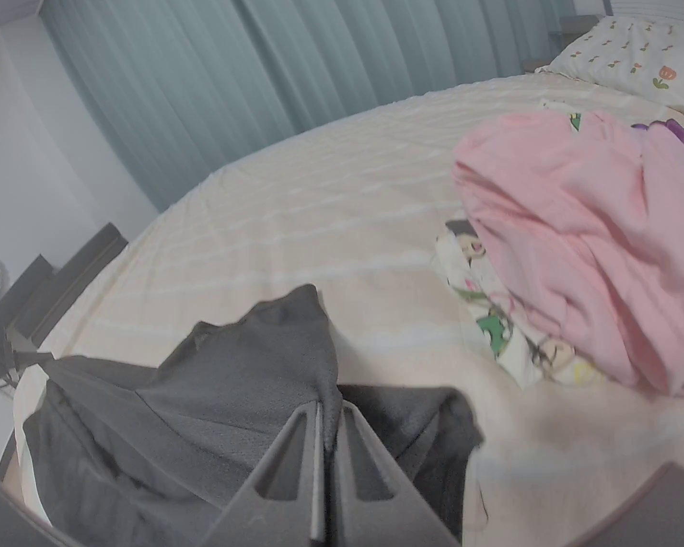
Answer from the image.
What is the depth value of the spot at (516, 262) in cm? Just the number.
12.1

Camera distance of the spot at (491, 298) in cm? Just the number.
12.9

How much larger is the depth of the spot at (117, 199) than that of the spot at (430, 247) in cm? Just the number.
143.4

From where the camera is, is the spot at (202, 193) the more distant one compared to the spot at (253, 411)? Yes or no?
yes

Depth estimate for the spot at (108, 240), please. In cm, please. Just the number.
157.5

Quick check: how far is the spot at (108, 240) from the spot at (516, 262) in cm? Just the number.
255.5

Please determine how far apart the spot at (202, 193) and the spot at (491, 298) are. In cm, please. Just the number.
101.7

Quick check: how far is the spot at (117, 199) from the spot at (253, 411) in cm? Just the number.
256.5

